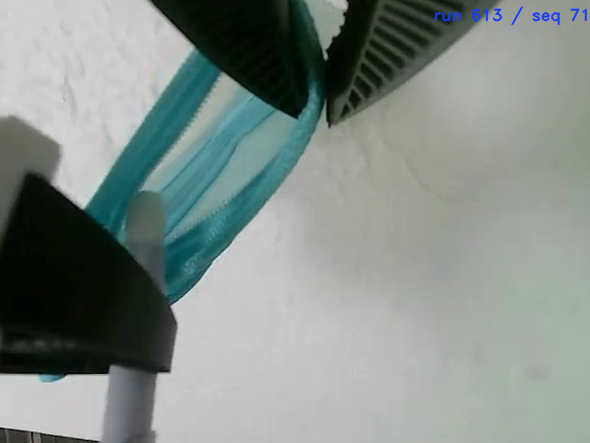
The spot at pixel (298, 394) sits 42.3 cm from the camera.
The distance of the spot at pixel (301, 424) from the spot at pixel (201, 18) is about 41.0 cm.
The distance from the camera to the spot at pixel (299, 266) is 37.4 cm.
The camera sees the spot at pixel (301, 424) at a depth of 43.5 cm.
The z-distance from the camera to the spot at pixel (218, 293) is 38.5 cm.
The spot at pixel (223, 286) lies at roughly 38.2 cm from the camera.
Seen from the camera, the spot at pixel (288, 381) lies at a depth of 41.7 cm.
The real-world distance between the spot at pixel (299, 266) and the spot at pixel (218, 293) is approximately 6.9 cm.
